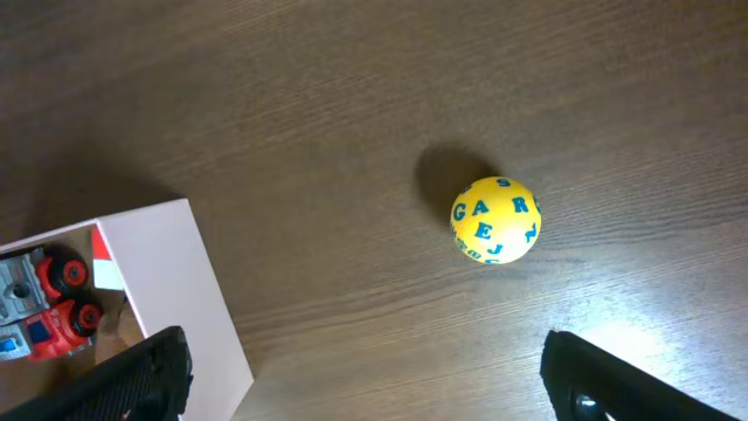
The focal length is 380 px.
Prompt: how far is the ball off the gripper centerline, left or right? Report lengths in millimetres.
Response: 85 mm right

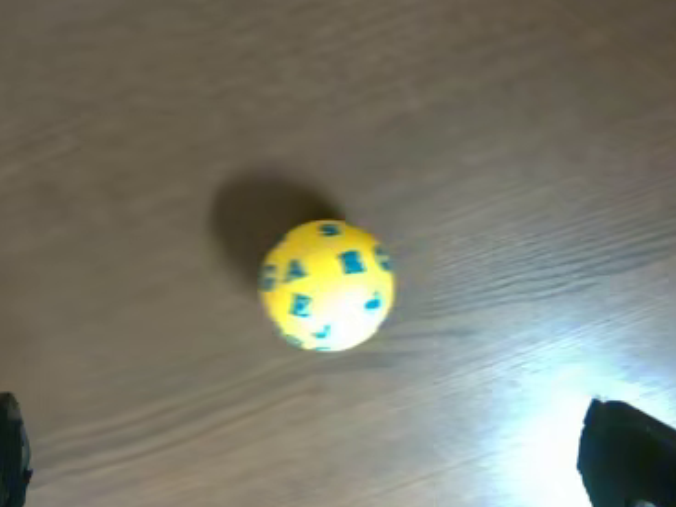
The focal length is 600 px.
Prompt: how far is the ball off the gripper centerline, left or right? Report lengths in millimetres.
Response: 6 mm right

